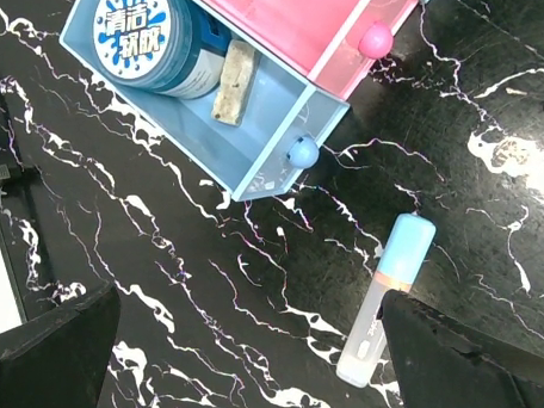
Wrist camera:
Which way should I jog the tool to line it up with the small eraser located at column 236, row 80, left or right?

left

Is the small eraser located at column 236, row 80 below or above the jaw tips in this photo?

above

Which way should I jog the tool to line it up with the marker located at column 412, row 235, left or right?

right

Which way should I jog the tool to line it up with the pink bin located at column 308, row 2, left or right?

right

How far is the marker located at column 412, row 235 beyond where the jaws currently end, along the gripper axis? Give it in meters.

0.100 m

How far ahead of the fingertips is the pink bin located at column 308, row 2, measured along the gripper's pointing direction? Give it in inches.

9.1 in

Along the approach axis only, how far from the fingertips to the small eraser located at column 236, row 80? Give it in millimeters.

201 mm

